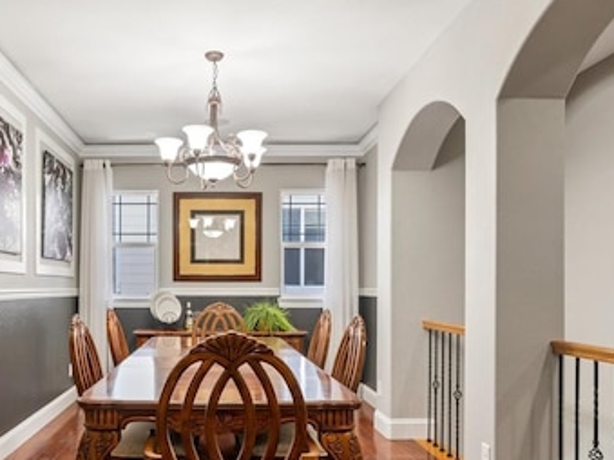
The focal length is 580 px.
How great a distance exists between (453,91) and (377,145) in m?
1.95

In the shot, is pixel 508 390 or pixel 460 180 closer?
pixel 508 390

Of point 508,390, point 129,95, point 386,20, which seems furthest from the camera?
point 129,95

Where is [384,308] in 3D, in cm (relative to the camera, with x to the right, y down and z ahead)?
(58, 63, 467)

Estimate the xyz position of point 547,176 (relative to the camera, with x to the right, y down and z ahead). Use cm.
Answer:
(108, -23, 296)

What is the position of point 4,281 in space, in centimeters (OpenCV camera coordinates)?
(-198, 33, 354)

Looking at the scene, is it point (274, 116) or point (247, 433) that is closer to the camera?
point (247, 433)

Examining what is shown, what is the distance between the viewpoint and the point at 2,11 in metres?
2.99

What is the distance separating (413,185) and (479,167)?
152cm

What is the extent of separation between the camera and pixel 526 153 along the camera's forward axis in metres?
2.95

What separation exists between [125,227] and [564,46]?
4.48m

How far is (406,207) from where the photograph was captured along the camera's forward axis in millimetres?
4620

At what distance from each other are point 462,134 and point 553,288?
2.45 m

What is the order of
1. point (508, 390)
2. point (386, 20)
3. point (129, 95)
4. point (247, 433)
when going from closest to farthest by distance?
point (247, 433) → point (508, 390) → point (386, 20) → point (129, 95)

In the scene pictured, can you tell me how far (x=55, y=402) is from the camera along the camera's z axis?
453cm

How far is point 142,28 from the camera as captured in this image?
3283mm

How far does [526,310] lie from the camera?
287 centimetres

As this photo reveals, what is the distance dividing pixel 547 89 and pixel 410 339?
7.18 feet

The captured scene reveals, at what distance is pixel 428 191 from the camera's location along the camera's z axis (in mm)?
4661

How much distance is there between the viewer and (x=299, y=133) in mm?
5730

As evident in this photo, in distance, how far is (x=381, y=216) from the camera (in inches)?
189

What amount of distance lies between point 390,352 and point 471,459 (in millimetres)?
1513

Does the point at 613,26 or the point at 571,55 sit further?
the point at 613,26
